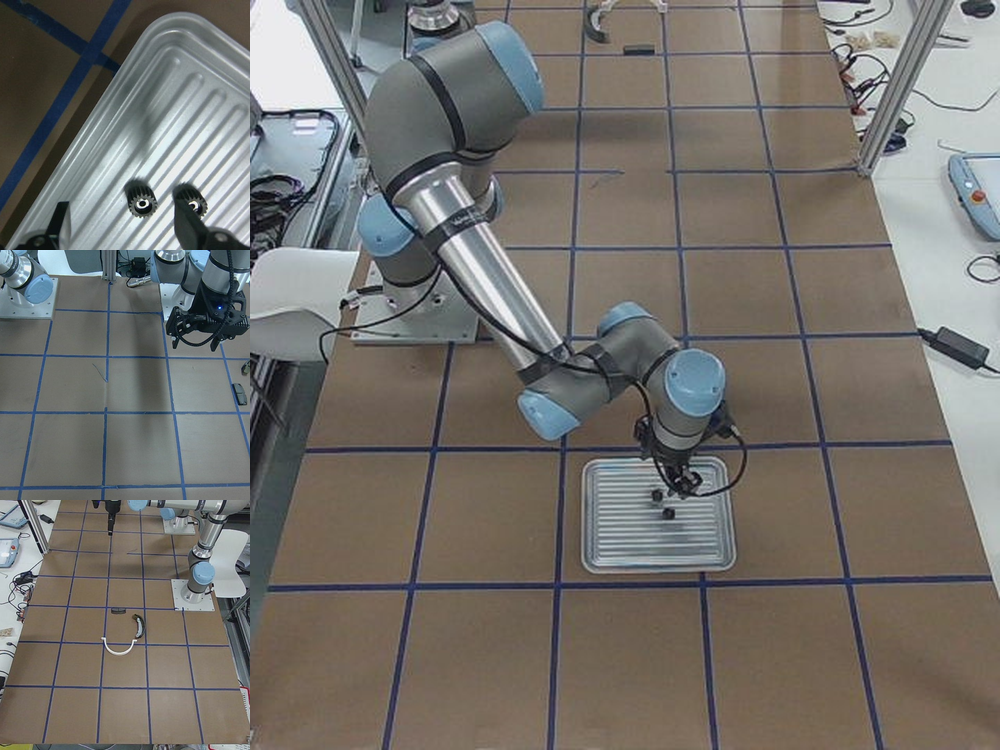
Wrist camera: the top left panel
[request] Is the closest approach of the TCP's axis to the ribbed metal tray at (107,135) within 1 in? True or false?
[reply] false
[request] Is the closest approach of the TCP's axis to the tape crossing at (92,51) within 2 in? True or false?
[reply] false
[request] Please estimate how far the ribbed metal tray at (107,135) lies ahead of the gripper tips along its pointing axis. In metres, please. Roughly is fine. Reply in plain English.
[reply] Moving straight along its axis, the tool tip reaches the level of the ribbed metal tray at (107,135) after 0.02 m.
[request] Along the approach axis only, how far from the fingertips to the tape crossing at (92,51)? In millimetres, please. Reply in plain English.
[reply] Projected onto the approach axis, the distance from the fingertips to the tape crossing at (92,51) comes to 16 mm.
